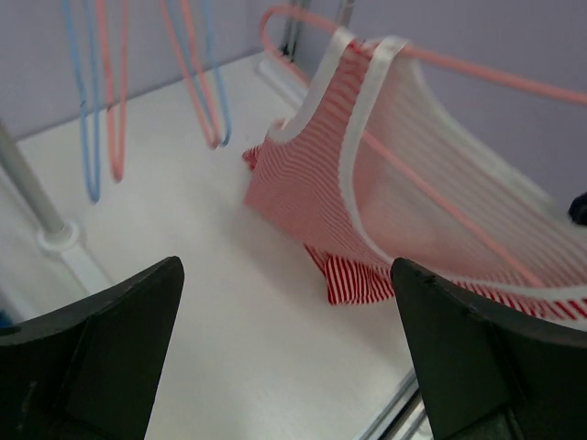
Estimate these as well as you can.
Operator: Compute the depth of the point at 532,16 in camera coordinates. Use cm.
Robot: 53.0 cm
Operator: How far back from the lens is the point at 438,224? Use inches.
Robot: 12.0 in
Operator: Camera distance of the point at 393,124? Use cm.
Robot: 26.5 cm
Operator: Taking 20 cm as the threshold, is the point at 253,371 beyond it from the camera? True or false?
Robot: true
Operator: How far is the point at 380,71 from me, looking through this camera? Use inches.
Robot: 8.8 in
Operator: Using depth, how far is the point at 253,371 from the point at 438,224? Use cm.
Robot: 33.0 cm
